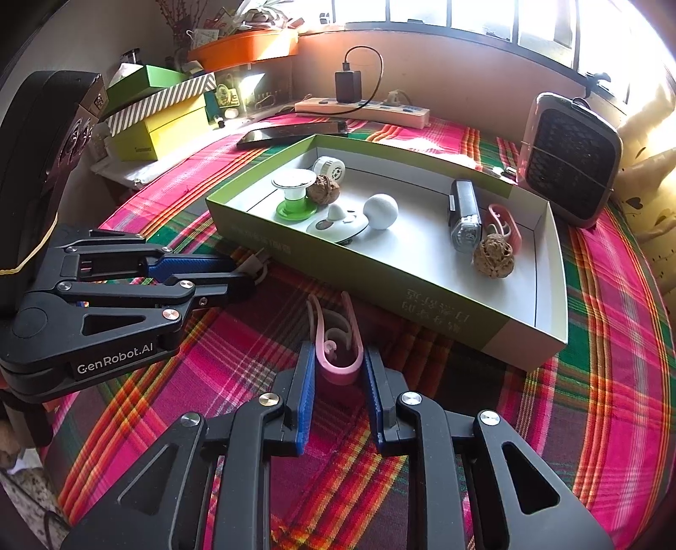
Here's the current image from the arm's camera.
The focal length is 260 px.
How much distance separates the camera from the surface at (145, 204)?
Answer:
10.1in
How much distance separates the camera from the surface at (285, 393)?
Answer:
3.2in
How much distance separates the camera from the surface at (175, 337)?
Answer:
3.5in
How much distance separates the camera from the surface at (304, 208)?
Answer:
7.8in
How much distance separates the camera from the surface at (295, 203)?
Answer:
7.6in
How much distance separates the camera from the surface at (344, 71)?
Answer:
14.4in
